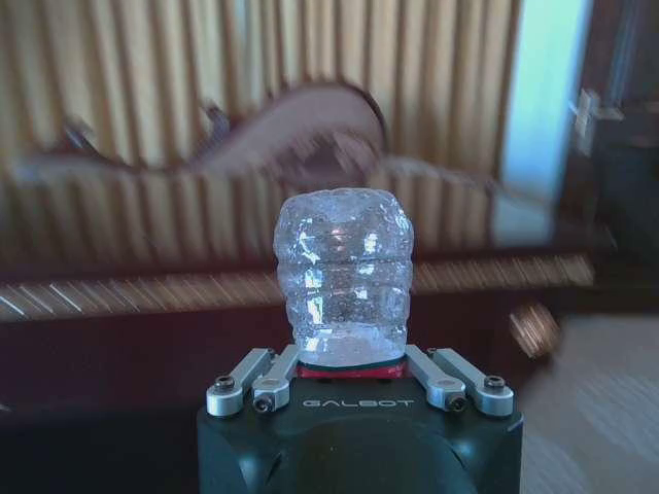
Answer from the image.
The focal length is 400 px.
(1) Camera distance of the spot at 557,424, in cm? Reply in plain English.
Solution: The spot at 557,424 sits 125.0 centimeters from the camera.
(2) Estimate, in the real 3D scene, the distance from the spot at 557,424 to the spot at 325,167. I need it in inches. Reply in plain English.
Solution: The straight-line distance between the spot at 557,424 and the spot at 325,167 is 47.5 inches.
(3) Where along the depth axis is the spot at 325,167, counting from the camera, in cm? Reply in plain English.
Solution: Along the camera's viewing axis, the spot at 325,167 is 164.1 centimeters out.
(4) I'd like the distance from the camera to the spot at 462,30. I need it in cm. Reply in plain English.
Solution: The spot at 462,30 has a depth from the camera of 241.1 centimeters.
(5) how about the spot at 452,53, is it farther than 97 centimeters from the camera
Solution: yes
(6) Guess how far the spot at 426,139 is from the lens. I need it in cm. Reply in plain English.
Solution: The distance between the lens and the spot at 426,139 is 256.4 centimeters.
